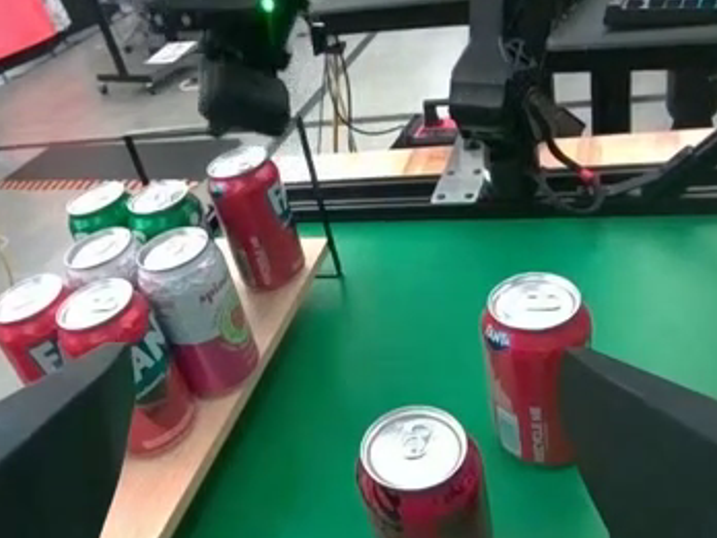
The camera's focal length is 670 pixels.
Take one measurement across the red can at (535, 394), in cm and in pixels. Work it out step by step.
Real span ≈ 12.6 cm
Opposite edges: (535, 273), (535, 462)
Span in the image = 462 − 273 = 189 px
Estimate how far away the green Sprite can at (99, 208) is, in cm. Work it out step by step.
Real span ≈ 5.5 cm
Opposite edges: (68, 217), (127, 200)
Span in the image = √((127 − 68)² + (217 − 200)²) = 61 px
Distance = focal length × real span ÷ span in the image = 670 × 5.5 ÷ 61 = 60.4 cm
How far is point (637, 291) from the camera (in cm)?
56.5
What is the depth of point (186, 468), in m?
0.47
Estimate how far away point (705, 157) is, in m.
0.60
